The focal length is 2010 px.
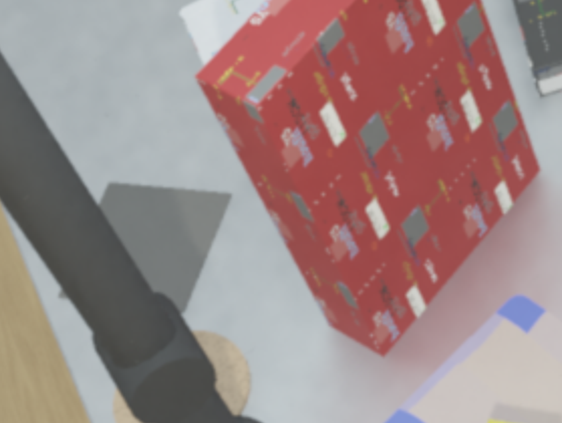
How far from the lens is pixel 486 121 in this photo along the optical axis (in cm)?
136.4

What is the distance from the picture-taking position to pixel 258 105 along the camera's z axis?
1180 mm

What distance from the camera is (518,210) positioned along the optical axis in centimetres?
142.7

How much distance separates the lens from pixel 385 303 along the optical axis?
53.62 inches

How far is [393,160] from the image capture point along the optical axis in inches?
51.25

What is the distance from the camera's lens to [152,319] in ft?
3.900

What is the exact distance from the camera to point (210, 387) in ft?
4.041

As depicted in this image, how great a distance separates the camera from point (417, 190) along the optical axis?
1.336 metres

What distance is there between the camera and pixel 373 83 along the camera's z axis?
4.110 feet
